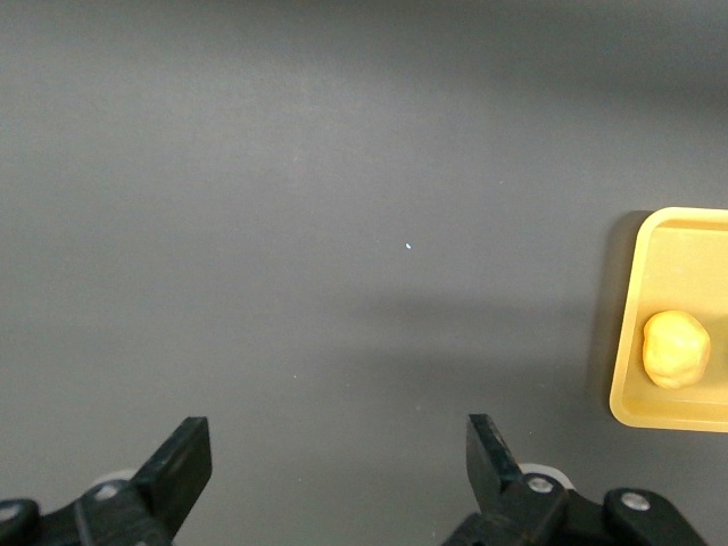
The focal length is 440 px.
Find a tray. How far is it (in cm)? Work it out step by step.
Location: (680, 249)
Edge pixels: (668, 208), (668, 428)
Apparent size = 428 - 208 = 220 px
Actual size ~ 26.2 cm
Distance = focal length * actual size / apparent size = 440 * 26.2 / 220 = 52.4 cm
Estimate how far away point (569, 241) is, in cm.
51.6
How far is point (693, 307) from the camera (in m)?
0.524
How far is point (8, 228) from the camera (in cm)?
52.4
